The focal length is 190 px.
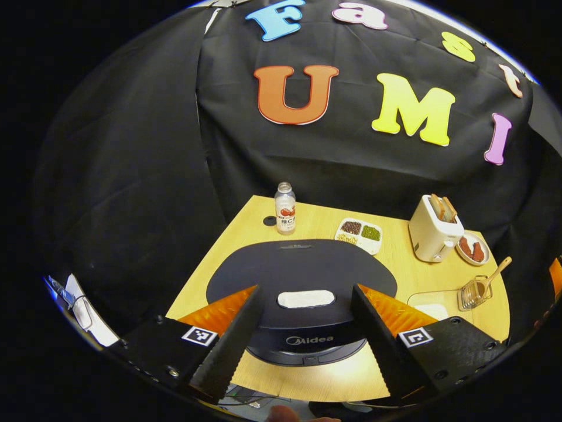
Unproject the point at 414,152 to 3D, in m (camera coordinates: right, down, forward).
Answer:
(0.520, -0.278, 0.574)

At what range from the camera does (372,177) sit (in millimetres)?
669

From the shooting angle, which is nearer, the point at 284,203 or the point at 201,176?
the point at 284,203

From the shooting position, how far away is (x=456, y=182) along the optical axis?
0.538m

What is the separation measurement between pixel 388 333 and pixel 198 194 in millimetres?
923

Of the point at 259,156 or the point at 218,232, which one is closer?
the point at 259,156

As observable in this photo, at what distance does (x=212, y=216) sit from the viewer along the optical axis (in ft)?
3.169

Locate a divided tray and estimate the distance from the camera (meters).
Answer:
(360, 234), 0.557 meters

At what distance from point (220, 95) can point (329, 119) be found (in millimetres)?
478

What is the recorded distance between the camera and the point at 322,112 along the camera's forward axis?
60.4 cm

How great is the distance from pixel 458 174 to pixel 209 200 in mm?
1196

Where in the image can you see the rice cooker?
(301,278)

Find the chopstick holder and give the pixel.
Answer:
[474, 292]

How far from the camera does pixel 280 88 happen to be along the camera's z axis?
0.580 meters

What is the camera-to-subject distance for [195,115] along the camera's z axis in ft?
2.167

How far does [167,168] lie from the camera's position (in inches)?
25.74

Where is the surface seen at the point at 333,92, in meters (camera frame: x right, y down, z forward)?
(0.170, -0.500, 0.543)

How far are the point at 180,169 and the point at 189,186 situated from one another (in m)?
0.106

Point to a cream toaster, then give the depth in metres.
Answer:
(432, 234), 0.382 metres

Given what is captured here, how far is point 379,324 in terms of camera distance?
0.077 m

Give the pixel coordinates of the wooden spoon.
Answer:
[494,274]

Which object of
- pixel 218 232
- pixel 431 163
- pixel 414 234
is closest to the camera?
pixel 414 234

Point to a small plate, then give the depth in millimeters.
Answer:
(473, 248), 408 millimeters
